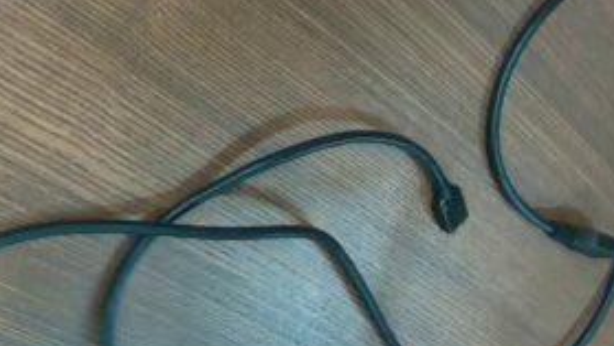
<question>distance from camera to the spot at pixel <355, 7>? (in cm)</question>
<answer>30.6 cm</answer>
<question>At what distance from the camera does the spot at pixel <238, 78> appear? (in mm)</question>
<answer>289 mm</answer>
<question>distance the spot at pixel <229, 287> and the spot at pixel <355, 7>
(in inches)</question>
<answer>5.2 in</answer>
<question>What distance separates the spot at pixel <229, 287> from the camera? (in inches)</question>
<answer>12.5 in</answer>
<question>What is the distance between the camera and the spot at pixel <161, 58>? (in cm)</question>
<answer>27.1 cm</answer>
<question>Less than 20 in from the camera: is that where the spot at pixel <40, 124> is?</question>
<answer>Yes</answer>
